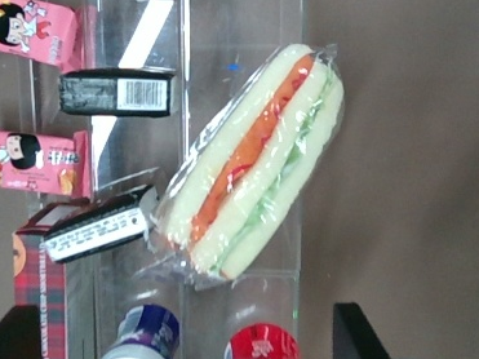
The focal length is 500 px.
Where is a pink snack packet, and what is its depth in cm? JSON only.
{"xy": [23, 162], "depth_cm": 41.4}
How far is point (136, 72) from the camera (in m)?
0.327
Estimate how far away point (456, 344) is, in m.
0.488
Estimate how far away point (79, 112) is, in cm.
32.7
